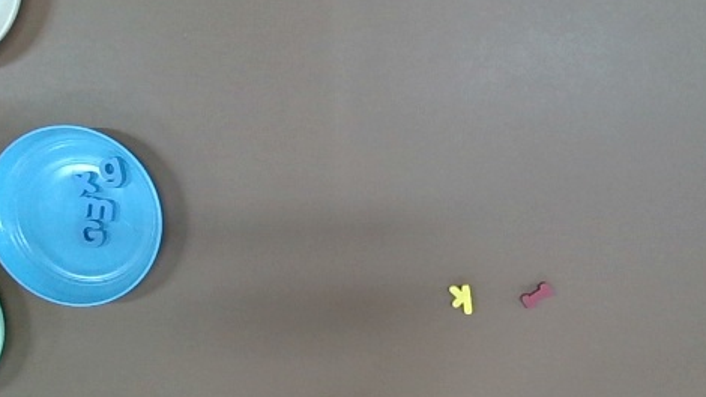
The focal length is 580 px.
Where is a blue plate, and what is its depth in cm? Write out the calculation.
Position in the image: (39, 250)
Opposite edges: (72, 127), (72, 306)
Size in pixels = 306 - 127 = 179 px
Real size ~ 19.7 cm
Distance from the camera = focal length * real size / size in pixels = 580 * 19.7 / 179 = 63.8 cm
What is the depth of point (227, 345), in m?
0.666
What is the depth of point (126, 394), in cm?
68.3
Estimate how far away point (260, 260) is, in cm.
64.8
